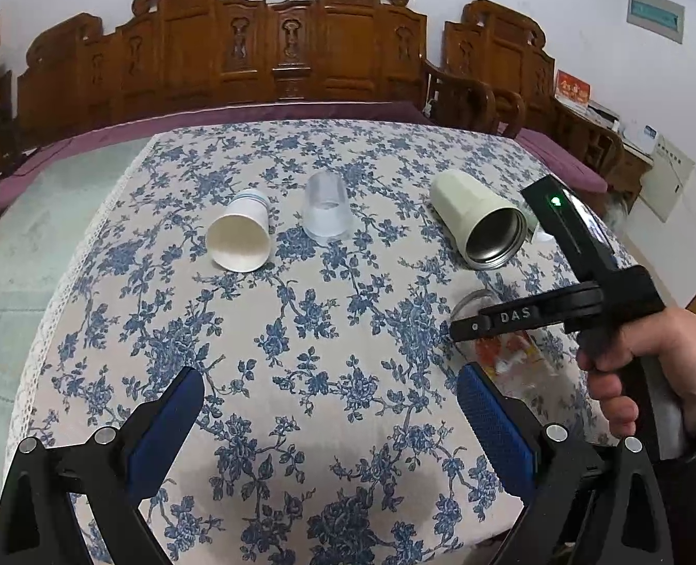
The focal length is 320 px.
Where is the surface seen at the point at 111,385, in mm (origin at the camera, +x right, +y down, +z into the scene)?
(-213, 95, 220)

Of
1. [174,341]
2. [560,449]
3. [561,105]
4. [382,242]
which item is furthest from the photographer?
[561,105]

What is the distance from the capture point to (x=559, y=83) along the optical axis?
123.8cm

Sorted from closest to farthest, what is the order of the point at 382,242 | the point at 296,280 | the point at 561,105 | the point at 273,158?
the point at 296,280 → the point at 382,242 → the point at 273,158 → the point at 561,105

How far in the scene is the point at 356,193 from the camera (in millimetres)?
460

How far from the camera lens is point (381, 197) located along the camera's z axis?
463mm

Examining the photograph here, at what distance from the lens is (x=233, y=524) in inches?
6.54

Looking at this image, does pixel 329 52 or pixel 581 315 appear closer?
pixel 581 315

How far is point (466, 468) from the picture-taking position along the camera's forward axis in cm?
21.2

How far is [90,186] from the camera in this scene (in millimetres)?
449

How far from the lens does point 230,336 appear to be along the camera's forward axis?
0.28 metres

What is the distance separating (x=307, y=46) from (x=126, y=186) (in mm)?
1051

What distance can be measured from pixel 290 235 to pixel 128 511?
1.181 feet

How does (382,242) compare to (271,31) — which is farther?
(271,31)

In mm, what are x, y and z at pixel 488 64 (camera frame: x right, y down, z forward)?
(705, -1062, 1178)

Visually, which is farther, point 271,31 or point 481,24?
point 481,24

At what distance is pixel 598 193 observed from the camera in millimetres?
1018

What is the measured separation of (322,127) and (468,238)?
47.6cm

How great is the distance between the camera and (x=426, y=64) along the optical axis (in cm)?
112.3

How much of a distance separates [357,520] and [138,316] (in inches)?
10.95

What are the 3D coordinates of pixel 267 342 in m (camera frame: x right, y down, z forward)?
(-0.072, 0.054, 0.278)

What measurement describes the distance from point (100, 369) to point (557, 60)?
2170 mm

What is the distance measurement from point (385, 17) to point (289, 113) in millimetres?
662
